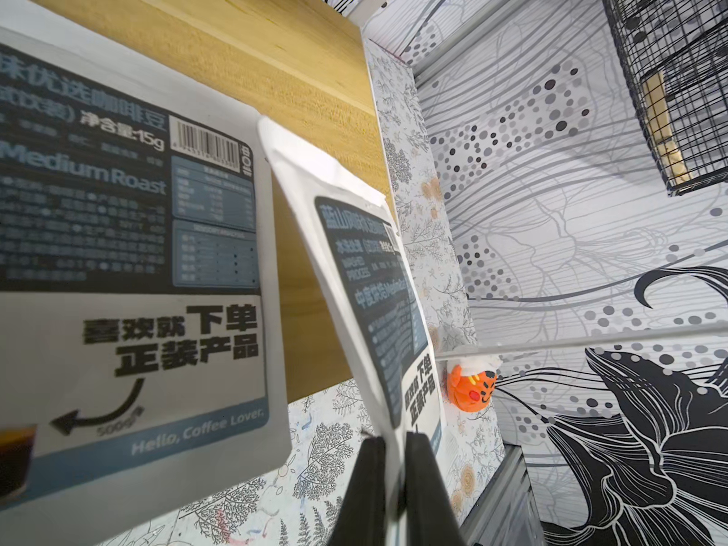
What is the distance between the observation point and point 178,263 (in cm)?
9.7

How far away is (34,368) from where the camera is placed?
0.073 m

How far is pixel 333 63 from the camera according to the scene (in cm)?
17.7

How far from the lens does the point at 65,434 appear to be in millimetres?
74

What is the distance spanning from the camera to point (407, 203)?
0.495m

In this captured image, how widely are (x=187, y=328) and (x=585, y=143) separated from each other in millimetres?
592

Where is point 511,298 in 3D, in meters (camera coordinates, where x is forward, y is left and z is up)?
(0.573, -0.288, -0.047)

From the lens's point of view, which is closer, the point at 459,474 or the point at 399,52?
the point at 459,474

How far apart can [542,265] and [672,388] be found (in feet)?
0.813

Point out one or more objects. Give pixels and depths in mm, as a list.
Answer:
- blue pouch (373, 283): 102 mm

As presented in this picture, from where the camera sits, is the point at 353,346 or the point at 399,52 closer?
the point at 353,346

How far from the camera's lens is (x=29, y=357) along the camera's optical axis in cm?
7.3

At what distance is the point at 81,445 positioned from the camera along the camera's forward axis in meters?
0.076

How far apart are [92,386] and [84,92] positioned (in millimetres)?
74

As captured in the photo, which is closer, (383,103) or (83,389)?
(83,389)

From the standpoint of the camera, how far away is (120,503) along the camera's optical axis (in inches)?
3.08

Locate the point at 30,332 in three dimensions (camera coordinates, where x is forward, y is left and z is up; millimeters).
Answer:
(74, 72, -12)

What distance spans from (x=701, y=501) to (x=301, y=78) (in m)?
0.710
